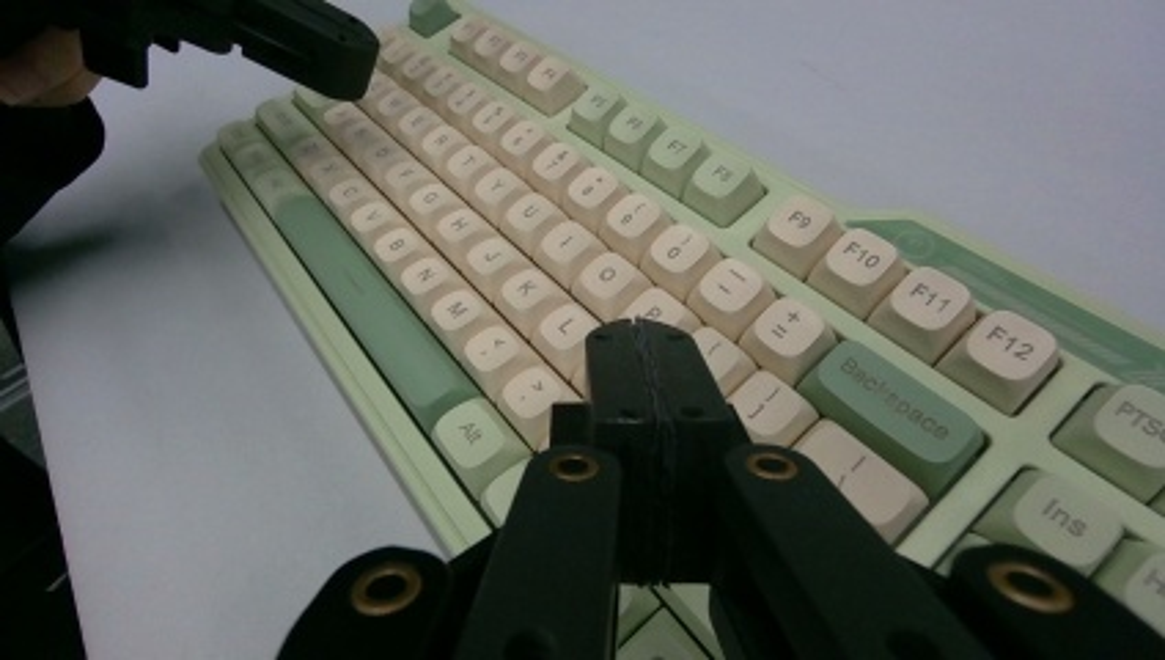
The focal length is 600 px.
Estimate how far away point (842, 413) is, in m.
0.134
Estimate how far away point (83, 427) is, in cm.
20.9
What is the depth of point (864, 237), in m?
0.151
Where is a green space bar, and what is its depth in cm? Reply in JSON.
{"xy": [419, 367], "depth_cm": 16.6}
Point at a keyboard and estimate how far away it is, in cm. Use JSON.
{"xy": [490, 210], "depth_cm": 19.7}
